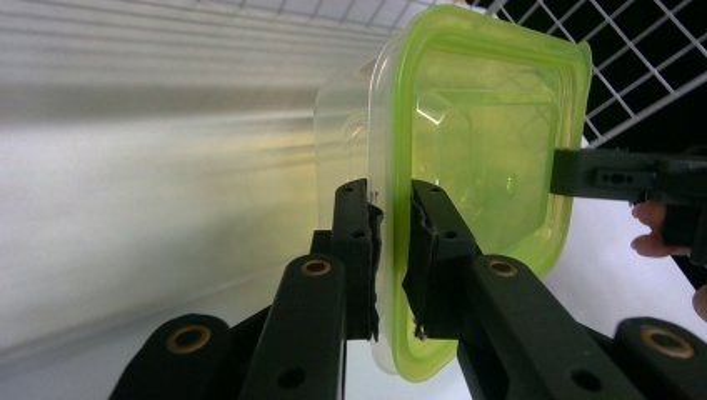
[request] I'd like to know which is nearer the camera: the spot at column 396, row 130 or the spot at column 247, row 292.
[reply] the spot at column 396, row 130
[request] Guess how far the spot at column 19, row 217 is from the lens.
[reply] 115 mm
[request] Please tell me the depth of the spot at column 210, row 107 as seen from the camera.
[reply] 172 mm
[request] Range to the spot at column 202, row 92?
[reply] 174 mm
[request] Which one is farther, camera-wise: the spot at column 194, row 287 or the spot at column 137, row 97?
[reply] the spot at column 137, row 97
